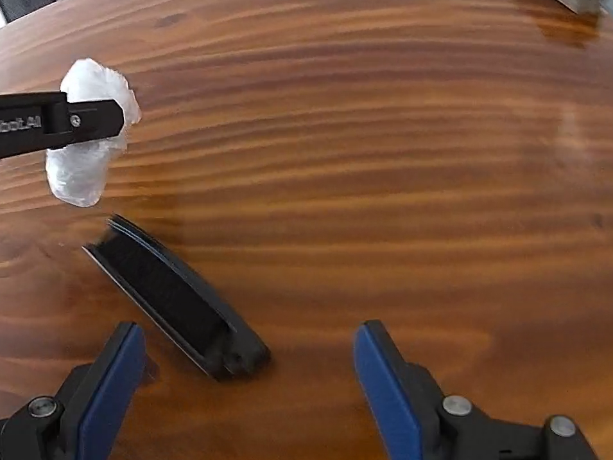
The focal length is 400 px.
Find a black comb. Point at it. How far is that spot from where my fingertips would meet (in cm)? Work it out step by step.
Where the fingertips would meet: pixel (252, 334), depth ≈ 12.9 cm
Black comb: pixel (183, 304), depth ≈ 15.3 cm
Forward = object depth - fingertip depth = 15.3 - 12.9 = 2.4 cm
Right of the fingertips ≈ -2.7 cm
Down from the fingertips ≈ -0.6 cm
Distance = sqrt(forward^2 + right^2 + down^2) = sqrt(2.4^2 + (-2.7)^2 + (-0.6)^2) = 3.7 cm
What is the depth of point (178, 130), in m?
0.24
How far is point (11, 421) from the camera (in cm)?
6.5
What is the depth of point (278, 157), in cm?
20.6
